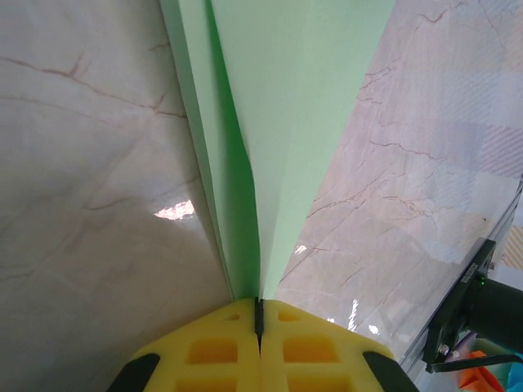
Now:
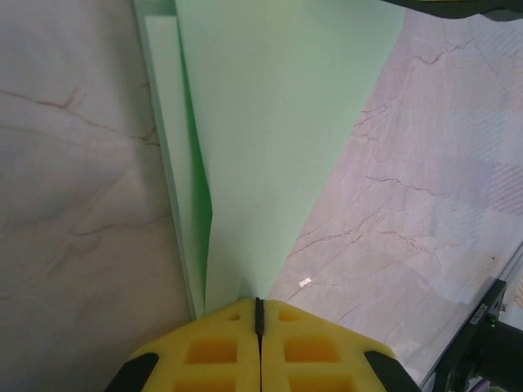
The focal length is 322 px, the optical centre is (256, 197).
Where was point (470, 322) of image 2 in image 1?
[461, 280]
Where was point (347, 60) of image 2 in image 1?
[353, 18]
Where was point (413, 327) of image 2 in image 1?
[409, 288]
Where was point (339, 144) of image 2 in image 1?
[344, 109]
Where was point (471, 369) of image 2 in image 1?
[461, 324]
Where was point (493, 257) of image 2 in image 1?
[484, 218]
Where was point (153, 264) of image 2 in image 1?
[167, 236]
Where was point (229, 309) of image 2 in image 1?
on the gripper
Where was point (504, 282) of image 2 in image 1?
[493, 242]
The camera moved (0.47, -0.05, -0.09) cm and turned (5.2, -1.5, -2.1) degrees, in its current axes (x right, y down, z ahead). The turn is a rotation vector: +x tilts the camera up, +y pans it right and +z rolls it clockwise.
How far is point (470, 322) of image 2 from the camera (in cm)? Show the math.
Same point in image 1: (461, 280)
Lens distortion: small
Without the rotation = (461, 280) rotated by (-5.2, 1.5, 2.1) degrees = (475, 322)
Parallax in x = 475 - 470 = 5 px, too small to triangulate
Depth by eye ≈ 33.2 cm
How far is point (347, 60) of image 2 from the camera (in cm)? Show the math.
Same point in image 1: (353, 18)
Lens distortion: small
Without the rotation = (353, 18) rotated by (-5.2, 1.5, 2.1) degrees = (364, 57)
Parallax in x = 364 - 347 = 17 px
Pixels from centre = 364 - 256 = 108 px
Depth = (focal length × move right - pixels from centre × move ahead) / parallax = (322 × 0.47 - 108 × (-0.09)) / 17 = (151.34 - (-9.72)) / 17 = 161.06 / 17 = 9.5 cm
